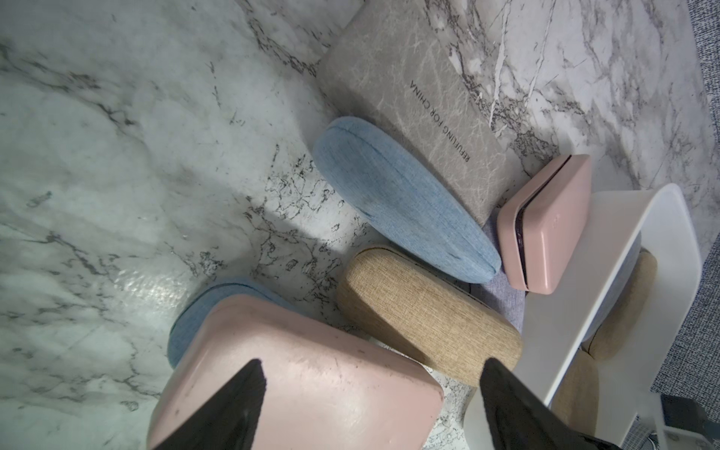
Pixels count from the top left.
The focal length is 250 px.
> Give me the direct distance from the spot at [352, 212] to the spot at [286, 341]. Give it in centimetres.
Approximately 10 cm
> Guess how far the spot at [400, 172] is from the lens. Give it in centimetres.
Approximately 14 cm
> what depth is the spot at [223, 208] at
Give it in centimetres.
Approximately 15 cm
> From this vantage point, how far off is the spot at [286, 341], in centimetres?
Approximately 12 cm
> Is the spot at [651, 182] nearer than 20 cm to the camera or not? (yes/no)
No
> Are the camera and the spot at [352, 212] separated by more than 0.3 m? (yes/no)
No
